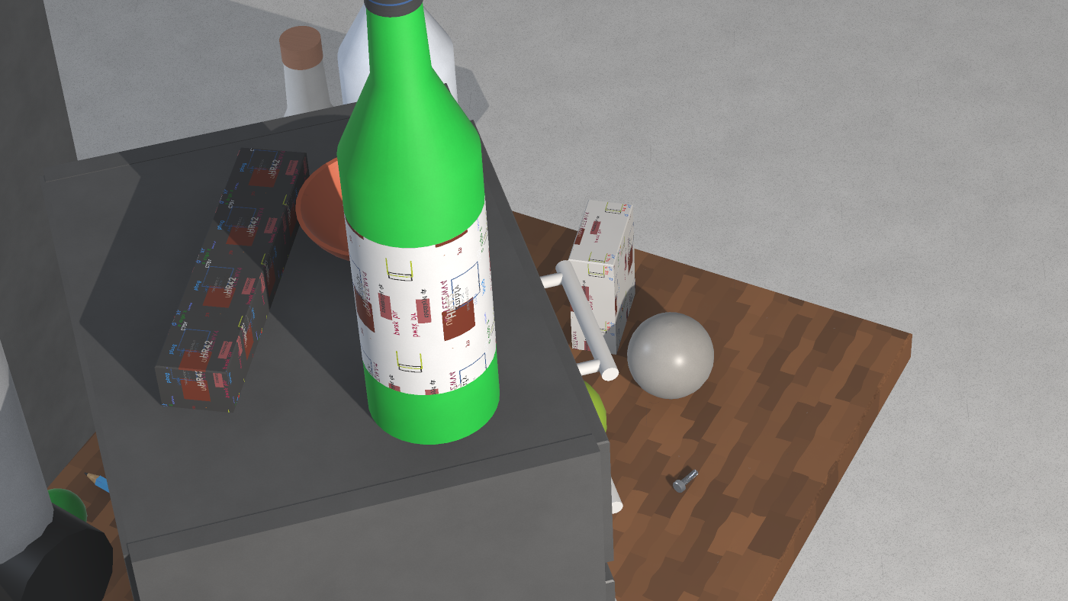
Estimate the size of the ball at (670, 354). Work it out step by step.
Actual size: about 6.6 cm
Opposite edges: (670, 312), (670, 398)
Size in the image = 398 - 312 = 86 px
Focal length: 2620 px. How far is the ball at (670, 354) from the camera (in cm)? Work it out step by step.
Distance from the camera = focal length * actual size / size in the image = 2620 * 6.6 / 86 = 201.1 cm
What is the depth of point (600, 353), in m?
1.617
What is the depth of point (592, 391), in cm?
195.7
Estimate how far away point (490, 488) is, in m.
1.465
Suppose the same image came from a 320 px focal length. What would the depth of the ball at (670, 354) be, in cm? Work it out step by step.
Distance from the camera = focal length * actual size / size in the image = 320 * 6.6 / 86 = 24.6 cm
